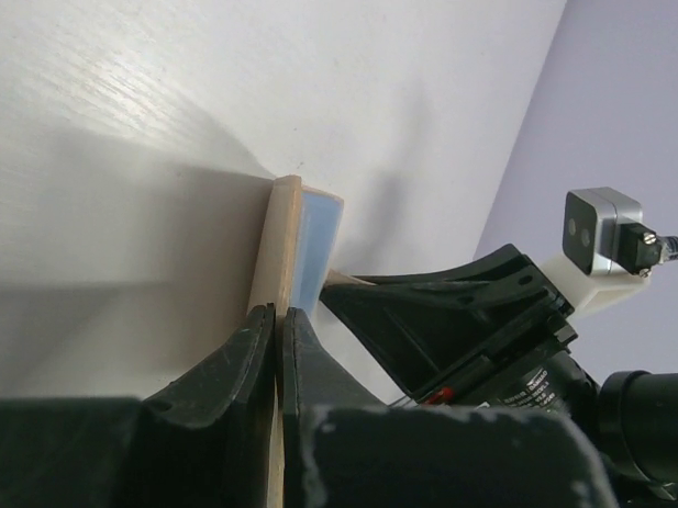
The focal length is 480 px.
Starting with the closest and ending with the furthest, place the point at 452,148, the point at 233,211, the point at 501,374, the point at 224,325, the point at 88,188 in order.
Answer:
the point at 88,188 → the point at 233,211 → the point at 224,325 → the point at 501,374 → the point at 452,148

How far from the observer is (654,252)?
25.5 centimetres

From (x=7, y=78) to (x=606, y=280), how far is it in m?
0.27

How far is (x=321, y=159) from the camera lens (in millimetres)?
243

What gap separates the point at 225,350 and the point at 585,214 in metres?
0.23

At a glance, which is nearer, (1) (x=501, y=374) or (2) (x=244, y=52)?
(2) (x=244, y=52)

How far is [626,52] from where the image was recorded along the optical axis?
2.639ft

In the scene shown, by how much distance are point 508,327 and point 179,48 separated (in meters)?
0.21

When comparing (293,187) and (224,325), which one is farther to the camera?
(224,325)

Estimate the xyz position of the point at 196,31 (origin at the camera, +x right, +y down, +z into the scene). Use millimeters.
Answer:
(-44, -69, 145)

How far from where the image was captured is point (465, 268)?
300 millimetres

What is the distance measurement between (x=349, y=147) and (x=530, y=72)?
0.56m

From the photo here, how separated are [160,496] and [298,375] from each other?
0.160ft

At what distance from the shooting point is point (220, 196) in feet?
0.59

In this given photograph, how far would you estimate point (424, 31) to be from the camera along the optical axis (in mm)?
312

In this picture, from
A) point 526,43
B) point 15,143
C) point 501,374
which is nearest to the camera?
point 15,143

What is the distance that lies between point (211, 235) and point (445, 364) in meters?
0.16

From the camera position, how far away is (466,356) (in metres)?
0.27

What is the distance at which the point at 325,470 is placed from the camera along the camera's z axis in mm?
31

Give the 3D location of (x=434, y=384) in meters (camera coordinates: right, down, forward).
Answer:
(0.053, 0.074, 0.274)

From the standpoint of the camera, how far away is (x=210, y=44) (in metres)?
0.15

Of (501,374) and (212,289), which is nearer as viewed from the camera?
(212,289)

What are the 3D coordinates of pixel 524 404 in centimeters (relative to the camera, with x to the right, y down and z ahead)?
(10.5, 8.6, 27.8)
